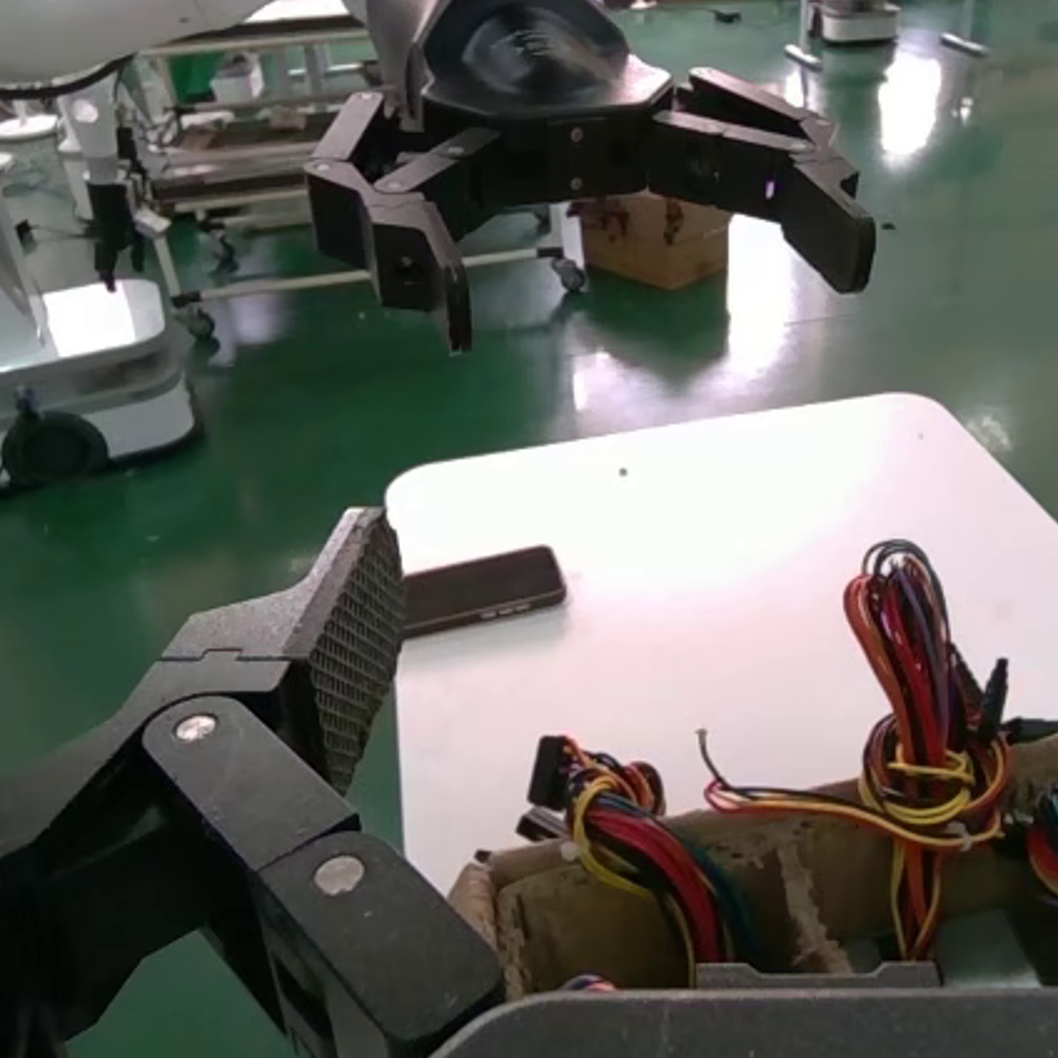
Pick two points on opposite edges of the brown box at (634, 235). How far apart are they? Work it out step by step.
Real size ≈ 43.9 cm
Edges: (583, 223), (726, 257)
Apparent size = √((726 - 583)² + (257 - 223)²) = 147 px
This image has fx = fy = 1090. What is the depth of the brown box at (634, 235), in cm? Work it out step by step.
Depth = focal length · real size / apparent size = 1090 · 43.9 / 147 = 325.5 cm
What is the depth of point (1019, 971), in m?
0.399
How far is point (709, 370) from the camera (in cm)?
279.8
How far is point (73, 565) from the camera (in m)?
2.142
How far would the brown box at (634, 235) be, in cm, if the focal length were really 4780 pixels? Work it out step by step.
Depth = focal length · real size / apparent size = 4780 · 43.9 / 147 = 1427.5 cm
